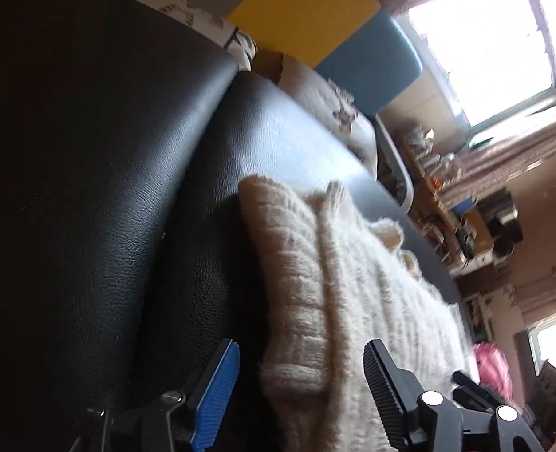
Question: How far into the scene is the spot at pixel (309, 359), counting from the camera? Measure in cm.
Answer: 12.1 cm

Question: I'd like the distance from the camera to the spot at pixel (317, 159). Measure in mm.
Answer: 345 mm

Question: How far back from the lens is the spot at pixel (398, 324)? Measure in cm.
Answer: 19.2 cm

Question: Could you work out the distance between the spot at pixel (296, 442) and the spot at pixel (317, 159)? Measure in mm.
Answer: 312 mm

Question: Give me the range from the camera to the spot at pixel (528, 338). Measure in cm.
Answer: 172.3 cm

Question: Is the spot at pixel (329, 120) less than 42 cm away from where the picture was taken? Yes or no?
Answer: no

